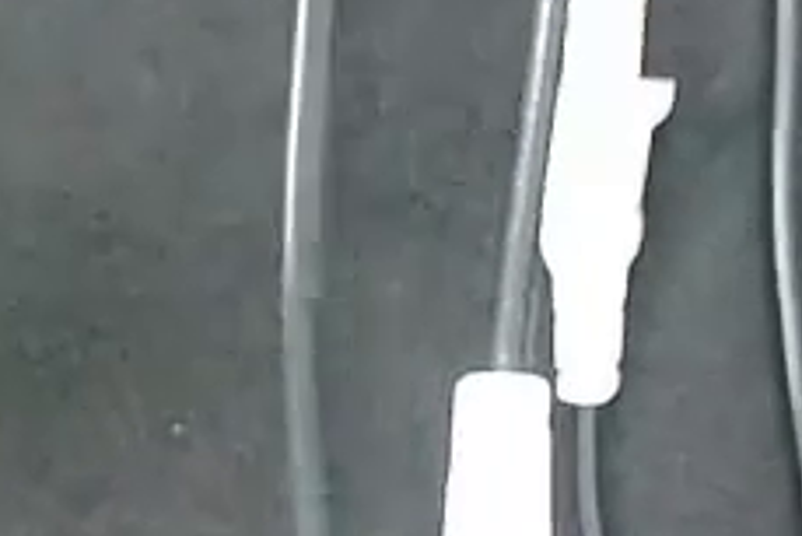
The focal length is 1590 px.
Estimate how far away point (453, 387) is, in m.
0.198
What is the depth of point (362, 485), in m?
0.199
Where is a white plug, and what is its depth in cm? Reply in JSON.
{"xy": [614, 113], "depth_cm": 18.7}
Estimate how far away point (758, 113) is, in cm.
19.6
